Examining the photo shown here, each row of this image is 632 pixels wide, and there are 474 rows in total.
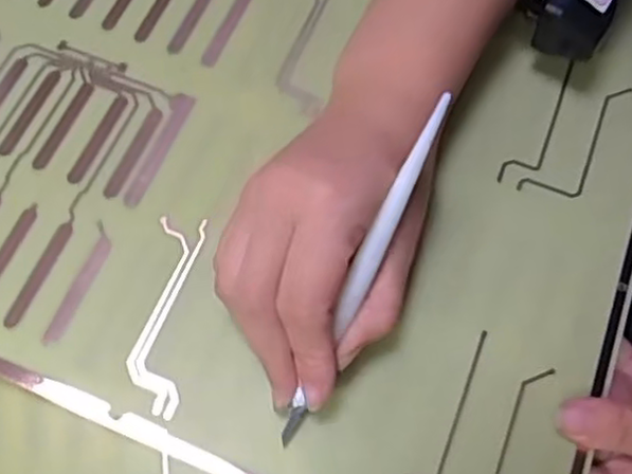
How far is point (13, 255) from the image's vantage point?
33.3 centimetres

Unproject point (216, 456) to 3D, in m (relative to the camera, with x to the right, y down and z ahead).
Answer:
(-0.040, 0.089, 0.304)

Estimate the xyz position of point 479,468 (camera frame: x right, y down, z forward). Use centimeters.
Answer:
(6.6, 9.4, 31.0)

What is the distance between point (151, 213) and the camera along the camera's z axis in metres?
0.347

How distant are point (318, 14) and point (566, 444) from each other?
9.54 inches

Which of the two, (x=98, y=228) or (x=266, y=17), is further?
(x=266, y=17)

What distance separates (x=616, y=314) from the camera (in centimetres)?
34.2

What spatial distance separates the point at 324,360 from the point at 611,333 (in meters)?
0.137

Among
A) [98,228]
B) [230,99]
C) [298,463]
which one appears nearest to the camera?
[298,463]

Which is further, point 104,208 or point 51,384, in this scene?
point 104,208

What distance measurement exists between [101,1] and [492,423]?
0.935ft

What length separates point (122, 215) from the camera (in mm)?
345

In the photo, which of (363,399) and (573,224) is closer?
(363,399)

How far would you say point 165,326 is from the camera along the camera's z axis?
1.056 ft

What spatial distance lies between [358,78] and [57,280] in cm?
16.1

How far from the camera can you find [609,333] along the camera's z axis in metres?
0.338

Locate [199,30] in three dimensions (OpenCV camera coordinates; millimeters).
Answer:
(-60, -107, 388)

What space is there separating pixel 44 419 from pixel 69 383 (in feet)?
0.083

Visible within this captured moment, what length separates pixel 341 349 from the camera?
0.300 m

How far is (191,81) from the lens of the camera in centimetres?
37.6

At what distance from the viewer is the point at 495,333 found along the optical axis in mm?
334

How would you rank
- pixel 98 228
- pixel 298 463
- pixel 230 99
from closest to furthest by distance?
1. pixel 298 463
2. pixel 98 228
3. pixel 230 99

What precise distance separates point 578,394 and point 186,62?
240mm
